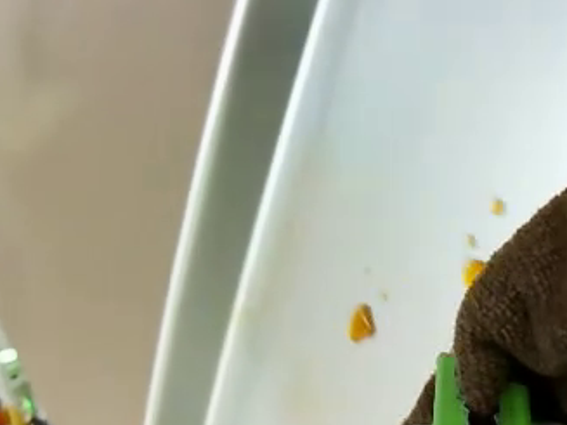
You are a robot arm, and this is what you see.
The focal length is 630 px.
Distance between the tray at x=262, y=122 and point x=177, y=266 please
Report lengths in inches. Round it. Use a full sentence.
A string stretched from the tray at x=262, y=122 to point x=177, y=266 would measure 3 in.

What distance is the tray at x=262, y=122 from the camera at, in inches? Round it. Use a full sentence.
The camera is separated from the tray at x=262, y=122 by 9 in.

How far away does point x=19, y=28 sit from the point where this was shot, in inches? Round it. Use a full sentence.
From where the picture was taken, point x=19, y=28 is about 20 in away.

Let me know the depth of point x=439, y=420. Report lengths in inches. Round it. Use a full sentence.
The estimated depth of point x=439, y=420 from the camera is 4 in.

